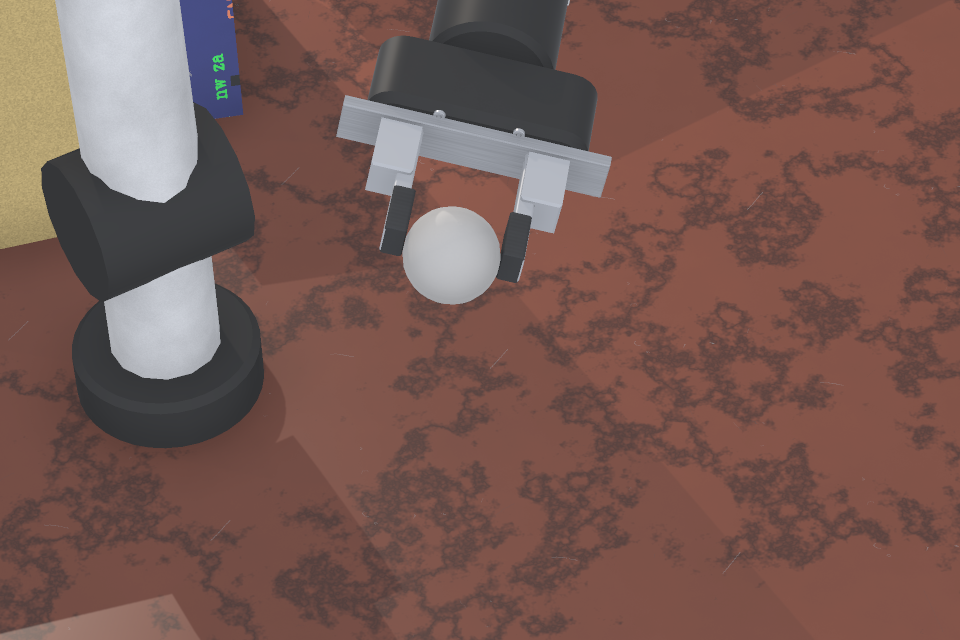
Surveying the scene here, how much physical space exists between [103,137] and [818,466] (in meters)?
0.417

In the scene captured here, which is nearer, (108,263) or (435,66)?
(435,66)

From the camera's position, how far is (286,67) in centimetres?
203.7

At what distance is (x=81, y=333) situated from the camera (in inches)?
72.58

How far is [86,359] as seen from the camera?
183.0 cm

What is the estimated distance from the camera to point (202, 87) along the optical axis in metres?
1.988

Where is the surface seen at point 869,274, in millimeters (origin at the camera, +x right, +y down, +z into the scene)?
(216, -25, 1909)

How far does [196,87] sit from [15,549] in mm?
332

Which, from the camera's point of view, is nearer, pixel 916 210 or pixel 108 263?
pixel 108 263

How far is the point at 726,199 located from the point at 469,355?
18.7 cm

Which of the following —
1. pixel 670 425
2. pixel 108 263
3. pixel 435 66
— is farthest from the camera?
pixel 670 425

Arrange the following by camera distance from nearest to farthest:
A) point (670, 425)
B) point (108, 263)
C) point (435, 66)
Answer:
point (435, 66) < point (108, 263) < point (670, 425)

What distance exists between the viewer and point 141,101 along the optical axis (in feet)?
5.515

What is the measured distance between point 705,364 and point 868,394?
0.090 metres

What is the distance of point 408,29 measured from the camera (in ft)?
6.753

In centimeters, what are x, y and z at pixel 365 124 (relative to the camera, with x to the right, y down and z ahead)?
(-4.8, -8.1, 143.4)

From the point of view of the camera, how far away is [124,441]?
183.1cm

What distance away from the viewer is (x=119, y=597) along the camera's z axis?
1763mm

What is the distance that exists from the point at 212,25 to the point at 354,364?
0.739 ft

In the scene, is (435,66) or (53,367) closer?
(435,66)

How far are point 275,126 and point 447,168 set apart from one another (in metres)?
0.107

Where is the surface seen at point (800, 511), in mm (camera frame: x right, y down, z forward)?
(167, 100, 1792)

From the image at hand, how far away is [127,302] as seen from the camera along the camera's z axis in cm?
178.2
